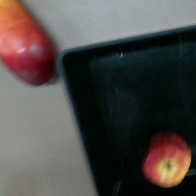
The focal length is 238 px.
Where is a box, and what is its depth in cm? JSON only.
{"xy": [83, 100], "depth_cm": 28.7}
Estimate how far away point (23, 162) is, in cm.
39.2
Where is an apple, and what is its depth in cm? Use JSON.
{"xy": [166, 160], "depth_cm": 31.7}
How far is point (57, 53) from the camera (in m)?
0.33
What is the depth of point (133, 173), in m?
0.40
